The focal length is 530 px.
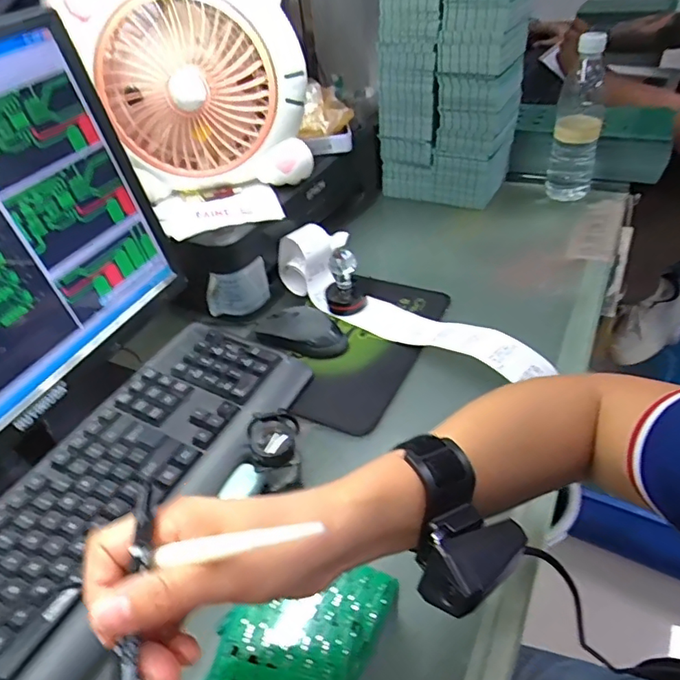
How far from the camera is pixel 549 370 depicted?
54.4 cm

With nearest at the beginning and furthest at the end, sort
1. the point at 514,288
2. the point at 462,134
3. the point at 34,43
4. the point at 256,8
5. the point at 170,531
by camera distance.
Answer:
1. the point at 170,531
2. the point at 34,43
3. the point at 256,8
4. the point at 514,288
5. the point at 462,134

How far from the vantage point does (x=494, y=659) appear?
367 millimetres

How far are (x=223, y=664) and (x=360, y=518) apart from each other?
0.153 meters

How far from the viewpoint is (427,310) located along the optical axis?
65.7 centimetres

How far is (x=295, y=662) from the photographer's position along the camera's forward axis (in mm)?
330

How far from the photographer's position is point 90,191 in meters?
0.518

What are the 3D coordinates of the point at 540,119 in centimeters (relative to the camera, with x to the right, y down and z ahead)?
(32.0, -35.1, 84.8)

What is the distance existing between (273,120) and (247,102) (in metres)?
0.036

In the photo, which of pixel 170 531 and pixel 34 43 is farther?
pixel 34 43

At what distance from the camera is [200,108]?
0.595 m

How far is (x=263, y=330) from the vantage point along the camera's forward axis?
63.6 centimetres

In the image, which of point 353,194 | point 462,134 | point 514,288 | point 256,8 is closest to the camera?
point 256,8

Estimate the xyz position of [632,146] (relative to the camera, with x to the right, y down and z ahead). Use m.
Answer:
(0.412, -0.273, 0.750)

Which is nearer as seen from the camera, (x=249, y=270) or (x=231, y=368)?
(x=231, y=368)

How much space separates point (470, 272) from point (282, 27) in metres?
0.366

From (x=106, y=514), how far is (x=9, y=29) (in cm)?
41.3

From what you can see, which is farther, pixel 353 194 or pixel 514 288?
pixel 353 194

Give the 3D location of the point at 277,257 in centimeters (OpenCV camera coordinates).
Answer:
(-8.1, -10.8, 69.1)

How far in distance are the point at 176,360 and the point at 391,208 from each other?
48.4 centimetres

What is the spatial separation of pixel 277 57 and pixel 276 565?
0.544 m

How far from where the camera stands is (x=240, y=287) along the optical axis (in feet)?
2.142

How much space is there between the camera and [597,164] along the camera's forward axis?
79.4 cm
